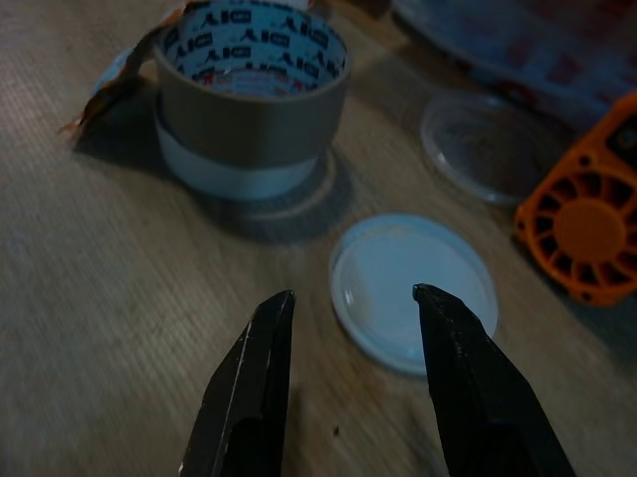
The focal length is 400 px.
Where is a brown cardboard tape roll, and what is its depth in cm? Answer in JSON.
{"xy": [255, 72], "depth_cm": 20.5}
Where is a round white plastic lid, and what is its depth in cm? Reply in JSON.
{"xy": [388, 253], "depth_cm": 17.7}
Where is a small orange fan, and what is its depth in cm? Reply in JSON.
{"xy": [575, 224], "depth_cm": 16.8}
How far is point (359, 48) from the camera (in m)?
0.270
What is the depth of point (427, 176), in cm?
21.1
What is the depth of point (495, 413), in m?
0.066
